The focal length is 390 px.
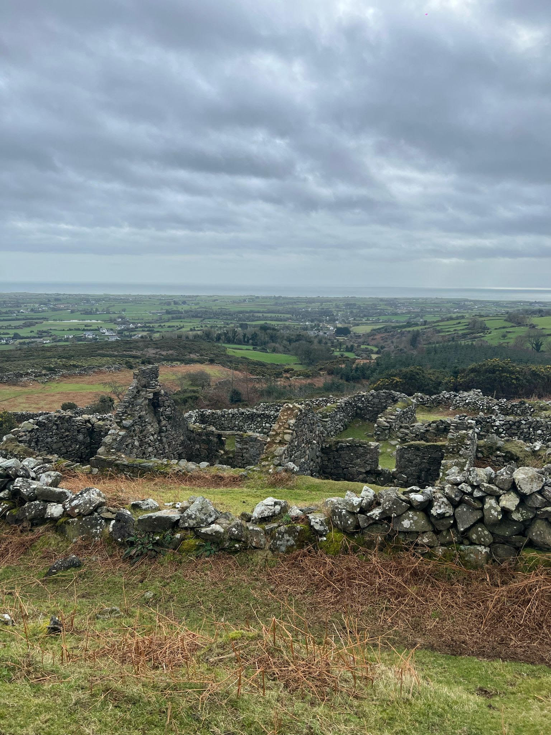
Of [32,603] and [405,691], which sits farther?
[32,603]

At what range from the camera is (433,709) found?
3156 mm

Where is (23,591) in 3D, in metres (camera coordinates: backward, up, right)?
(-5.14, -2.95, -3.32)

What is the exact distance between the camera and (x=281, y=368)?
226ft

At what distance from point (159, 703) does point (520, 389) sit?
3393 cm

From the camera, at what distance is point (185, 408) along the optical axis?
3716cm

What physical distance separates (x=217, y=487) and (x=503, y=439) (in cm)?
1124

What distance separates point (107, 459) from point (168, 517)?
20.8 ft

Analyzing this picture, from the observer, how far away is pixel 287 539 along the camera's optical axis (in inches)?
237

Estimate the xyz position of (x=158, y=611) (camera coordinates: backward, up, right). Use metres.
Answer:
(-4.76, -2.98, -1.43)

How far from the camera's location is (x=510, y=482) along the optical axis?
5555 mm

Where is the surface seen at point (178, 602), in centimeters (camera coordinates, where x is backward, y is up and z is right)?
(-500, -301, -125)

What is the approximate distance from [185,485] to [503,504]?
7.47 m

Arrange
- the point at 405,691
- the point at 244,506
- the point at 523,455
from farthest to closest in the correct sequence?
the point at 523,455 > the point at 244,506 > the point at 405,691

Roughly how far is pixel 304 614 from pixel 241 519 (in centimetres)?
196

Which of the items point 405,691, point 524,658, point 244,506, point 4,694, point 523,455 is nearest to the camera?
point 4,694

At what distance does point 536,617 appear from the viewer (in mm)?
4543

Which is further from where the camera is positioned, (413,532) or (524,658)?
(413,532)

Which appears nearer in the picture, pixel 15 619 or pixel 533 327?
pixel 15 619

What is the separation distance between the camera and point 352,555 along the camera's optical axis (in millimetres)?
5703

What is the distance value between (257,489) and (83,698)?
7.35m

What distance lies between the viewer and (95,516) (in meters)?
6.32

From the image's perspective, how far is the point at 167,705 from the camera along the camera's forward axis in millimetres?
2896
